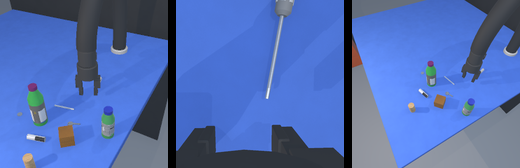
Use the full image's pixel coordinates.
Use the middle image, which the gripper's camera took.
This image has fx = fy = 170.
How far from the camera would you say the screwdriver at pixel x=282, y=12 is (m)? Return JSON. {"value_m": 0.144}
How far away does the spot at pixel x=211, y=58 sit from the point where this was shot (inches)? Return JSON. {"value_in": 6.1}
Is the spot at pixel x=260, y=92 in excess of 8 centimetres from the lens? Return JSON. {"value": true}
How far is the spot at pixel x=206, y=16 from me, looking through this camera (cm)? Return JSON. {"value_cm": 15.0}
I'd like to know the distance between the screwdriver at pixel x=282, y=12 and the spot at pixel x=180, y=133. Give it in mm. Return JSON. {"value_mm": 144}
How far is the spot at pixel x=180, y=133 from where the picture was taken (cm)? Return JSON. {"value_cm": 16.0}
